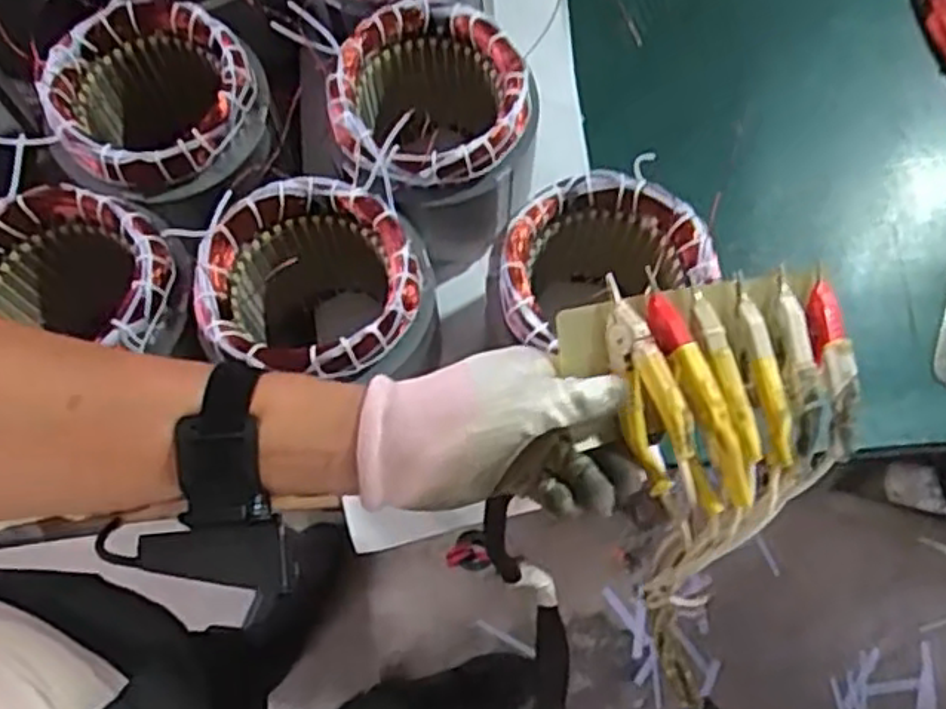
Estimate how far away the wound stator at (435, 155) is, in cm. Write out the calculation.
Edge pixels: (359, 24), (518, 210)
Real size ≈ 18.7 cm
Size in the image = √((518 − 359)² + (210 − 24)²) = 245 px
Focal length ≈ 830 px
Distance = focal length × real size ÷ size in the image = 830 × 18.7 ÷ 245 = 63.4 cm
